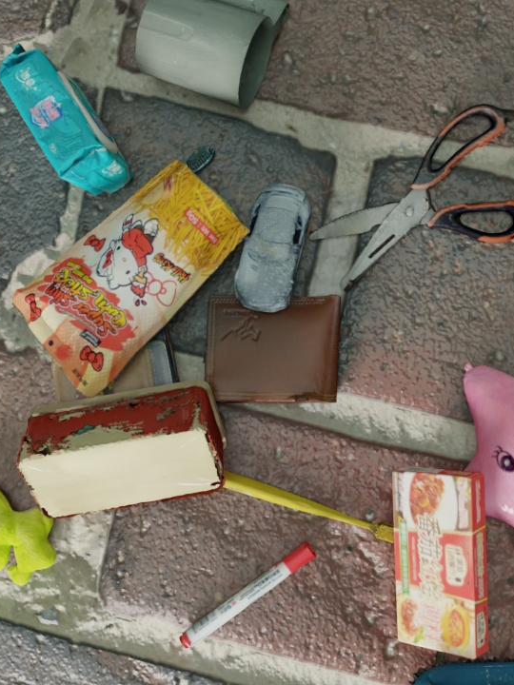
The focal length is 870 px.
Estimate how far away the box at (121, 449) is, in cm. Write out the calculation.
Edge pixels: (17, 466), (223, 431)
Real size across the line of sight ≈ 18.2 cm
Apparent size = √((223 - 17)² + (466 - 431)²) = 209 px
Depth = focal length · real size / apparent size = 870 · 18.2 / 209 = 75.8 cm
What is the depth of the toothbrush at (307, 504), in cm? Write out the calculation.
Edge pixels: (224, 479), (393, 535)
Real size across the line of sight ≈ 16.1 cm
Apparent size = √((393 - 224)² + (535 - 479)²) = 178 px
Depth = focal length · real size / apparent size = 870 · 16.1 / 178 = 78.7 cm
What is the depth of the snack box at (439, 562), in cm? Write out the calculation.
Edge pixels: (438, 469), (442, 652)
Real size across the line of sight ≈ 15.5 cm
Apparent size = √((442 - 438)² + (652 - 469)²) = 183 px
Depth = focal length · real size / apparent size = 870 · 15.5 / 183 = 73.7 cm
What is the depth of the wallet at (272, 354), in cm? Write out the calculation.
Edge pixels: (205, 348), (338, 348)
Real size across the line of sight ≈ 12.1 cm
Apparent size = 338 - 205 = 133 px
Depth = focal length · real size / apparent size = 870 · 12.1 / 133 = 79.2 cm
